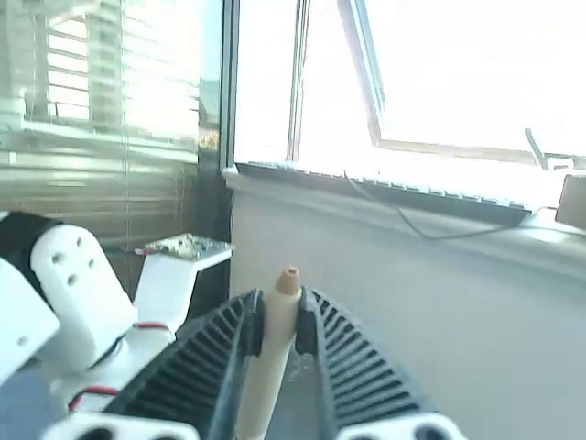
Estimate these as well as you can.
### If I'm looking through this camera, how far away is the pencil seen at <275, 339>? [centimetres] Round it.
13 cm

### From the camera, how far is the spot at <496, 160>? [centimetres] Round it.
72 cm

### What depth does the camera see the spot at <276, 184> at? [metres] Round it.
0.64 m

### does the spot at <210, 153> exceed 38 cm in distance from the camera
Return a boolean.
True

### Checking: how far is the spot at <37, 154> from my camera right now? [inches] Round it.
22 in

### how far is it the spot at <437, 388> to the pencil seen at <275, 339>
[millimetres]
462 mm

